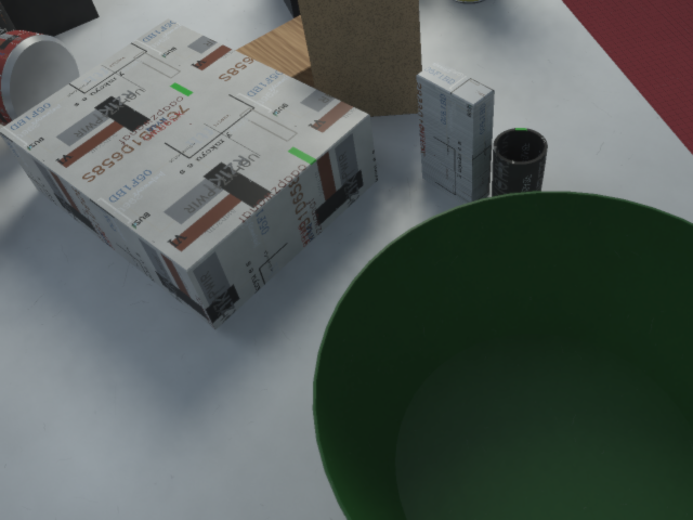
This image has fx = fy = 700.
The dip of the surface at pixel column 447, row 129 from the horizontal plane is 90°.
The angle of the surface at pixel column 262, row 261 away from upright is 0°.
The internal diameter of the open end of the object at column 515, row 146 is 0.031 metres.
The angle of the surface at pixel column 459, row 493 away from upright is 90°.
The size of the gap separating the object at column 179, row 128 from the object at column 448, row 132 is 0.034 metres.
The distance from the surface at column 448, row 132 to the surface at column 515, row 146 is 0.050 metres.
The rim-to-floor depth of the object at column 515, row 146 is 0.057 metres.
